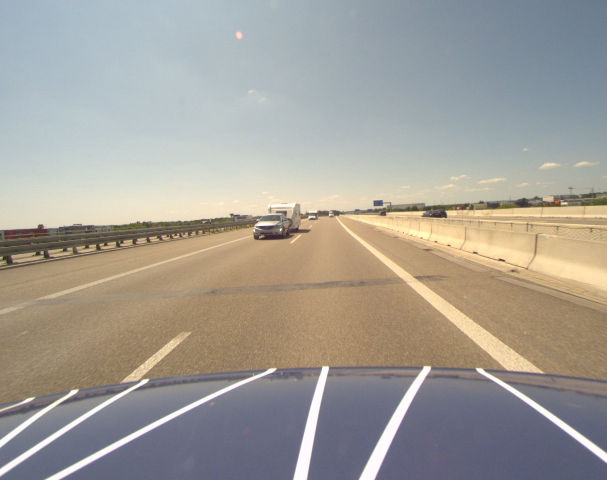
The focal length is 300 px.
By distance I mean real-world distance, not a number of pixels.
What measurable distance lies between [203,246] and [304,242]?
558 cm

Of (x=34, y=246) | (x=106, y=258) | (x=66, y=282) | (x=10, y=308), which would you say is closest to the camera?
(x=10, y=308)

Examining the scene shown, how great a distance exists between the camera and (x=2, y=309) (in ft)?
21.1

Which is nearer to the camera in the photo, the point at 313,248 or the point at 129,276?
the point at 129,276

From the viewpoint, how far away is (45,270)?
36.8 feet

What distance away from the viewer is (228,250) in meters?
14.4

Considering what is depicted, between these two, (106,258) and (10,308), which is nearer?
(10,308)

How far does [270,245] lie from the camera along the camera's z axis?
53.4 feet

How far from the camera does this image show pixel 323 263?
9.91 m

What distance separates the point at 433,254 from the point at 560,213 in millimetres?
31066

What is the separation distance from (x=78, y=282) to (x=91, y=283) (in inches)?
22.2

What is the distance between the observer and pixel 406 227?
17899 mm

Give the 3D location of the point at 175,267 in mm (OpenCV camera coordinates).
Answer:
(-4216, 888, 10481)

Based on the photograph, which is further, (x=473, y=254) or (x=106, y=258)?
(x=106, y=258)

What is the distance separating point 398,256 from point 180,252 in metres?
9.87

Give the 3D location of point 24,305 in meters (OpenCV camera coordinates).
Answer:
(-5.58, 1.28, 6.64)

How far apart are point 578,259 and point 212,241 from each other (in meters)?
18.4

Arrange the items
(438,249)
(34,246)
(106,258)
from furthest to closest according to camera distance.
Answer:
(34,246)
(106,258)
(438,249)

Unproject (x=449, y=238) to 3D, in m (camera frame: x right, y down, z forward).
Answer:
(5.60, -0.07, 11.09)

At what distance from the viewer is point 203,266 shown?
10407mm

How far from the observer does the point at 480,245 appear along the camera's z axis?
869 cm

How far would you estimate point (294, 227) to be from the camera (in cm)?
2449

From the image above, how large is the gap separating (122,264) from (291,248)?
22.1ft
